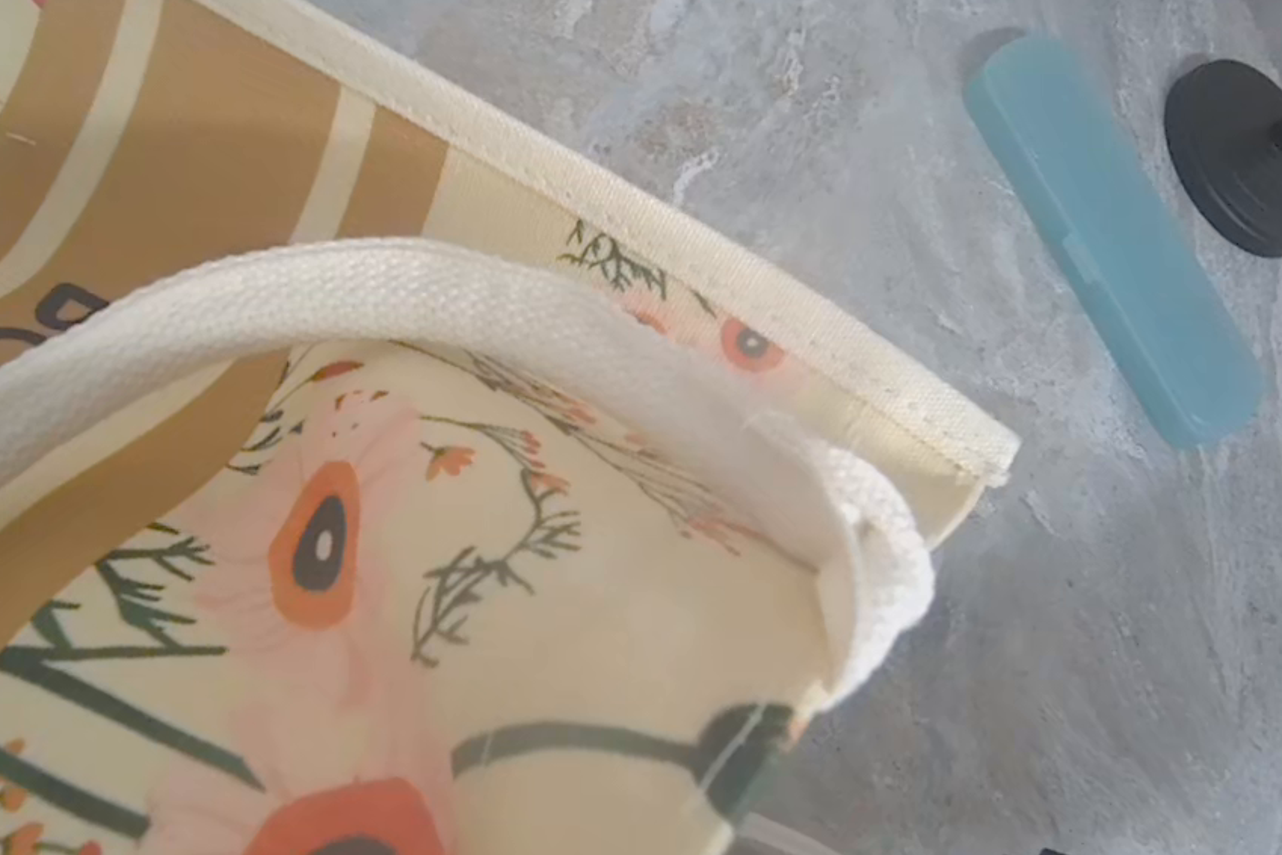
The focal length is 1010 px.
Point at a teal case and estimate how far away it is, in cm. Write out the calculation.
Pixel: (1148, 296)
Endpoints: (1003, 45), (1229, 434)
Apparent span = √((1229 - 1003)² + (434 - 45)²) = 450 px
Physical span ≈ 22.3 cm
Distance = focal length × physical span / apparent span = 1010 × 22.3 / 450 = 50.1 cm
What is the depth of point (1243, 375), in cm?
53.9
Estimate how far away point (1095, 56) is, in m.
0.574
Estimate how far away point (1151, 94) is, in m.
0.583
